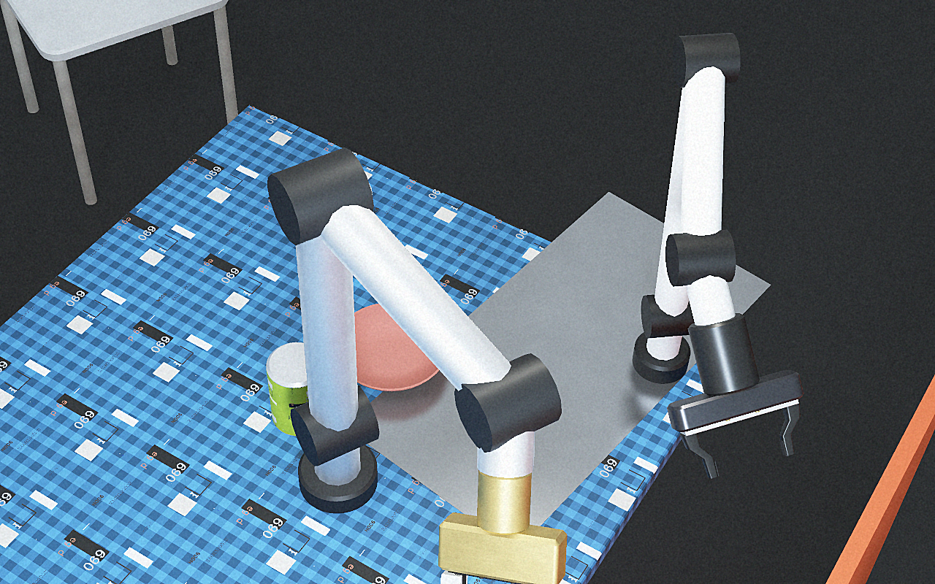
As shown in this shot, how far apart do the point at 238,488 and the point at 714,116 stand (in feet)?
2.458

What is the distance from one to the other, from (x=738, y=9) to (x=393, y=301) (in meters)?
2.829

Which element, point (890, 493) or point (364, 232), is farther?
point (890, 493)

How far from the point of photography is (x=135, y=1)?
3232mm

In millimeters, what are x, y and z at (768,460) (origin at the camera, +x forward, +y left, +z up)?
(3008, -623, -350)

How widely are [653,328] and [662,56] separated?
2130 millimetres

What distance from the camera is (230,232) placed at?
213.1 centimetres

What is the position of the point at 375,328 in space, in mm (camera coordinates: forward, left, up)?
(2000, 126, -51)

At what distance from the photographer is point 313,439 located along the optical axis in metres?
1.702

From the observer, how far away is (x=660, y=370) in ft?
6.360

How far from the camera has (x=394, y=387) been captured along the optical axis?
6.339 feet

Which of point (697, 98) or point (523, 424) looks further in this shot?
point (697, 98)

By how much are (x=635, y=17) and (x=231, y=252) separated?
216.9cm

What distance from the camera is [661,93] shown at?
378.1cm

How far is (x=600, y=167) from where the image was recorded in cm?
358.7

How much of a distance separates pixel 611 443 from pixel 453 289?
0.337m

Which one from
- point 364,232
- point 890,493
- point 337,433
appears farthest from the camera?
point 337,433

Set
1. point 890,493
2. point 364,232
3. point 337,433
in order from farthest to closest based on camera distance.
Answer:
point 337,433
point 890,493
point 364,232

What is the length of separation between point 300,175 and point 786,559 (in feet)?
5.727

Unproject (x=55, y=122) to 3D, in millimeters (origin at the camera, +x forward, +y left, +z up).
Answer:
(3641, 1033, 425)

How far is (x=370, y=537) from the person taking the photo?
178.9 cm

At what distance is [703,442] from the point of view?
303.5cm

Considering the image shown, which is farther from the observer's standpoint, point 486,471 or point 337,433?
point 337,433
